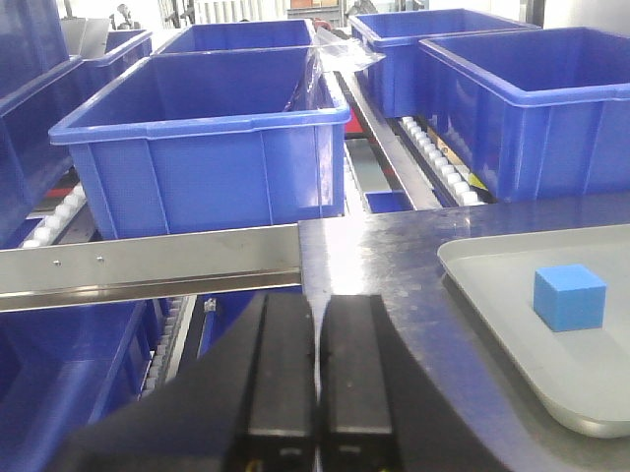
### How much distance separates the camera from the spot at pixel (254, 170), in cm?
60.4 centimetres

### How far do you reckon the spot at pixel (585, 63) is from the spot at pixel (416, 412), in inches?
43.7 inches

